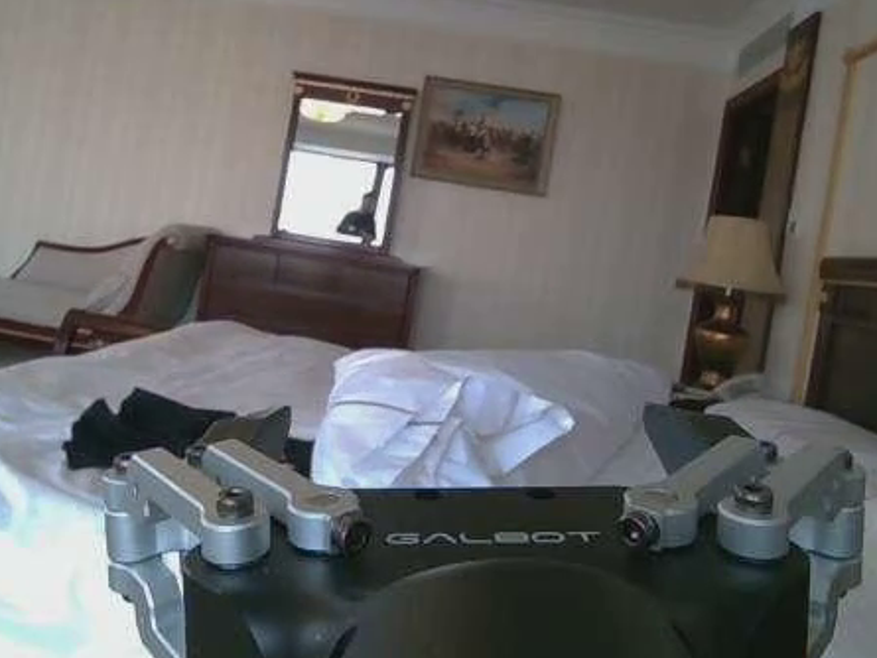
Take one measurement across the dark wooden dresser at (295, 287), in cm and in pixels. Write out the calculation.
Physical size: about 107.4 cm
Opposite edges: (206, 271), (412, 309)
Size in the image = sqrt((412 - 206)^2 + (309 - 271)^2) = 209 px
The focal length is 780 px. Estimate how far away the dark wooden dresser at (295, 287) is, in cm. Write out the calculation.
Distance from the camera = focal length * physical size / size in the image = 780 * 107.4 / 209 = 400.8 cm
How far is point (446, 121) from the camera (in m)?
4.375
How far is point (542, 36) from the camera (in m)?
4.361
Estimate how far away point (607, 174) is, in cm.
433.9
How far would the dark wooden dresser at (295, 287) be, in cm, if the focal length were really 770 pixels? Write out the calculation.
Distance from the camera = focal length * physical size / size in the image = 770 * 107.4 / 209 = 395.7 cm
